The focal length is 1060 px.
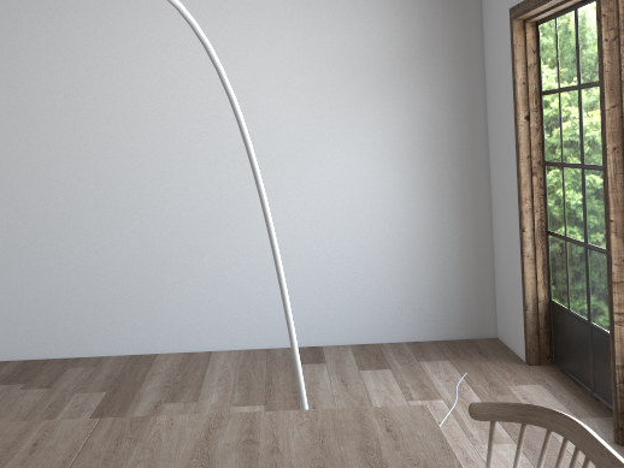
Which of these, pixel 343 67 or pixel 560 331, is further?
pixel 343 67

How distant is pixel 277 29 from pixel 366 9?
2.13 feet

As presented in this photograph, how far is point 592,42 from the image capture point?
570 cm

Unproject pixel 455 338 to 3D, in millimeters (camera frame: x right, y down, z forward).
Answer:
(1026, 753, 7906)

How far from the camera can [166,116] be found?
7.69 m

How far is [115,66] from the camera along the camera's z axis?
25.1 ft

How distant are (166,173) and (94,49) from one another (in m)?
1.05

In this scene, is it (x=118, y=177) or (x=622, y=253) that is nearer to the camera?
(x=622, y=253)

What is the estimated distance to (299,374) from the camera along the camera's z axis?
3147mm

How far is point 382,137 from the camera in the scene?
306 inches

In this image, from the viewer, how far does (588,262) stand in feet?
19.8

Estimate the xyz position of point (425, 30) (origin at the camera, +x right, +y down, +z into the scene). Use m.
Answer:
(0.80, -1.45, 7.71)

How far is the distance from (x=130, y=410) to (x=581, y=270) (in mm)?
2675

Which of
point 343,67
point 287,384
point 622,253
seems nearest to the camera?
point 622,253

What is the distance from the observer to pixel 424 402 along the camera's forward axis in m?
6.13

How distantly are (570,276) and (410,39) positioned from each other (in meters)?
2.22

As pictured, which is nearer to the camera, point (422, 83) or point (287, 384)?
point (287, 384)

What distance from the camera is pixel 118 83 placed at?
766cm

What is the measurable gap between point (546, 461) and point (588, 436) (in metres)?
2.56

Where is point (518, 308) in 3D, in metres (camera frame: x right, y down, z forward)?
(1.33, 0.48, 7.17)

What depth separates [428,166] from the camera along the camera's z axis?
779 cm

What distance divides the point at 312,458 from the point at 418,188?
5.33 meters

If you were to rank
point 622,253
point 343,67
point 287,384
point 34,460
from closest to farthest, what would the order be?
1. point 34,460
2. point 622,253
3. point 287,384
4. point 343,67
